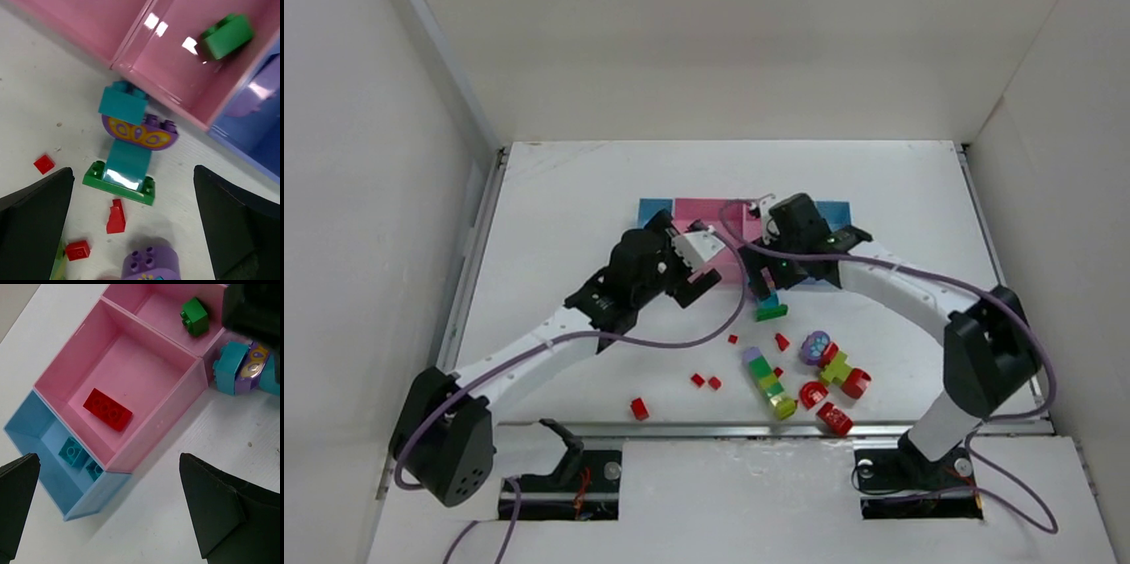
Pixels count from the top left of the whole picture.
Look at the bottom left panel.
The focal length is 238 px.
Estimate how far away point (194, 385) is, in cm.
25.9
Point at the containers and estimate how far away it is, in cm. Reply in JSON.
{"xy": [158, 428], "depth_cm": 27.8}
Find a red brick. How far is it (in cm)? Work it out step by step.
Pixel: (108, 409)
Edge pixels: (88, 398), (127, 424)
Apparent span = sqrt((127 - 88)^2 + (424 - 398)^2) = 47 px
Actual span ≈ 6.8 cm
Depth = focal length * actual span / apparent span = 238 * 6.8 / 47 = 34.4 cm
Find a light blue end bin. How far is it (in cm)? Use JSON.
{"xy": [51, 435], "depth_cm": 38.2}
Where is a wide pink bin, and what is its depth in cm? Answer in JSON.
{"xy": [127, 363], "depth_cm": 34.7}
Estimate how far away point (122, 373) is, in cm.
34.8
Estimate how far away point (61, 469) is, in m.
0.350
